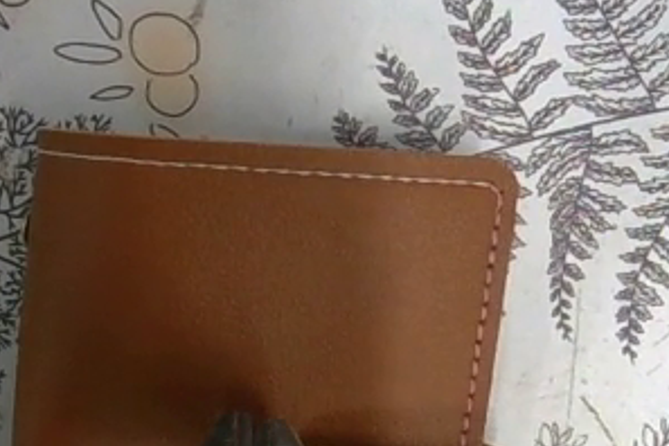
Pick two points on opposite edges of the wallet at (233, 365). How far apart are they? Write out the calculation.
Real size ≈ 7.3 cm
Edge pixels: (19, 355), (489, 379)
Size in pixels = sqrt((489 - 19)^2 + (379 - 355)^2) = 471 px
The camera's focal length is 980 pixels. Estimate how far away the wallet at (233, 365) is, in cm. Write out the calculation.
Distance from the camera = focal length * real size / size in pixels = 980 * 7.3 / 471 = 15.2 cm
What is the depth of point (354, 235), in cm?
14.4
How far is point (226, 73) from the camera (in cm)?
15.6
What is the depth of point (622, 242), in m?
0.167
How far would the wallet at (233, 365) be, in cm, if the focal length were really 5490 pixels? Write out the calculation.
Distance from the camera = focal length * real size / size in pixels = 5490 * 7.3 / 471 = 85.1 cm
